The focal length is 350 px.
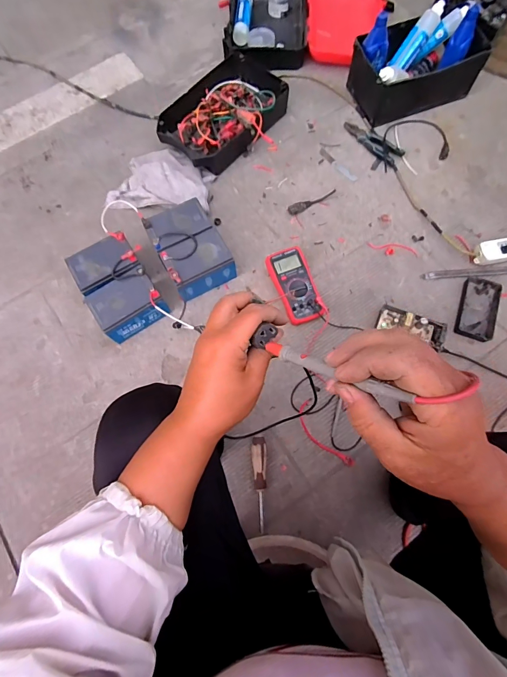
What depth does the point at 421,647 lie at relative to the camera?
0.815ft

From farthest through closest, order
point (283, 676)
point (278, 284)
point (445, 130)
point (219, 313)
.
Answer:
1. point (445, 130)
2. point (278, 284)
3. point (219, 313)
4. point (283, 676)

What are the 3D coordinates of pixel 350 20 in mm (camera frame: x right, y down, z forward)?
(311, -1020, 1124)

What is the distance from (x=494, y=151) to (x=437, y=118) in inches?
7.36

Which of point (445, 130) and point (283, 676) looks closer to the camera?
point (283, 676)

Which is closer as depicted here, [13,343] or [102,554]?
[102,554]

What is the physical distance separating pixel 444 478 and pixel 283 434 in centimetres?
57.6

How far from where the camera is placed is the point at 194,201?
0.856 m

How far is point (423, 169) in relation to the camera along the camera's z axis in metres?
0.969

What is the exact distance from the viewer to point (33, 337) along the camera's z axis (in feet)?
2.833

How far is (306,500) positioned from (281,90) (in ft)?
3.566

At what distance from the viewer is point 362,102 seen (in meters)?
1.005

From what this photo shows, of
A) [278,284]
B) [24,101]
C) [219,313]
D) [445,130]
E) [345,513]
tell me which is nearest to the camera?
[219,313]

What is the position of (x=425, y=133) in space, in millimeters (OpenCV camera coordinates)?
(497, -590, 1009)

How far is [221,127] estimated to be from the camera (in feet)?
3.284

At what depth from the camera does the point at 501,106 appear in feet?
3.335

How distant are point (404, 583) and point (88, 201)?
108.8 centimetres

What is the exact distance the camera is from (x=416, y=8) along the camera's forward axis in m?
1.147

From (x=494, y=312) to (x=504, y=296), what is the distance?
0.062 m

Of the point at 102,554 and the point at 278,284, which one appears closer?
the point at 102,554

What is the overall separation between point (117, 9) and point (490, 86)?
126.2cm

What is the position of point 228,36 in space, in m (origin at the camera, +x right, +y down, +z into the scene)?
(-0.075, -0.917, 1.065)

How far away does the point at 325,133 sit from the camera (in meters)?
1.027
